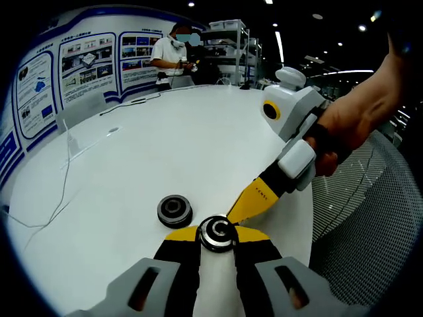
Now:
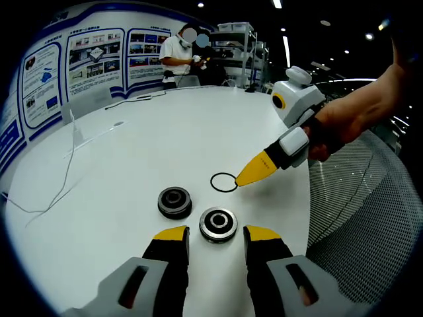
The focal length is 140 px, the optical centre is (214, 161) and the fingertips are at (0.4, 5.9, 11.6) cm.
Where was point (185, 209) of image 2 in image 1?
[185, 218]
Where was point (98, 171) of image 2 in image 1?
[96, 181]
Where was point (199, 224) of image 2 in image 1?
[201, 233]
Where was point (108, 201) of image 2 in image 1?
[107, 212]
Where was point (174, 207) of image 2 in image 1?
[174, 216]
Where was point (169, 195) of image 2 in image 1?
[168, 204]
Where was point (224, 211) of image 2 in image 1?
[225, 219]
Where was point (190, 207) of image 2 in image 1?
[190, 215]
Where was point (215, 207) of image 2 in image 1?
[217, 215]
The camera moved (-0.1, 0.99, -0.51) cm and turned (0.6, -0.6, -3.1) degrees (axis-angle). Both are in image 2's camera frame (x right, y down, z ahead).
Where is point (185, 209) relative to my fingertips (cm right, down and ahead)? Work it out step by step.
Same point in image 1: (185, 218)
Lens distortion: small
Without the rotation = (185, 218) rotated by (-0.6, 0.6, 3.1) degrees = (183, 218)
Disparity in y = 218 - 209 = 9 px, too small to triangulate
Depth ≈ 15.8 cm
Right of the camera ≈ -3.5 cm
Down from the camera ≈ 5.6 cm
From the fingertips = (right, down, depth) - fingertips = (-3.5, 5.6, 15.8) - (0.4, 5.9, 11.6) = (-3.9, -0.3, 4.2) cm
Would the fingertips close on that exact spot? no
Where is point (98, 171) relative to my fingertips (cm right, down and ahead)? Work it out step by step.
Same point in image 1: (96, 181)
Lens distortion: too large to triangulate
Depth ≈ 21.3 cm
Right of the camera ≈ -23.6 cm
Down from the camera ≈ 1.9 cm
From the fingertips = (right, down, depth) - fingertips = (-23.6, 1.9, 21.3) - (0.4, 5.9, 11.6) = (-24.0, -4.0, 9.7) cm
Would the fingertips close on that exact spot? no
